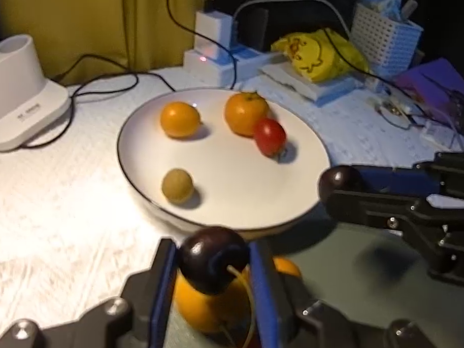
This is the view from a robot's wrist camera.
Question: If this picture were rotated 90 degrees clockwise, which of the dark cherry located at (x=214, y=248) or the small orange located at (x=245, y=108) would be further left?
A. the small orange
B. the dark cherry
Answer: B

Question: If the camera moved only as far as the dark cherry located at (x=214, y=248) is away, would it still fall short of the small round yellow-green fruit located at (x=177, y=184)?
A. no
B. yes
Answer: B

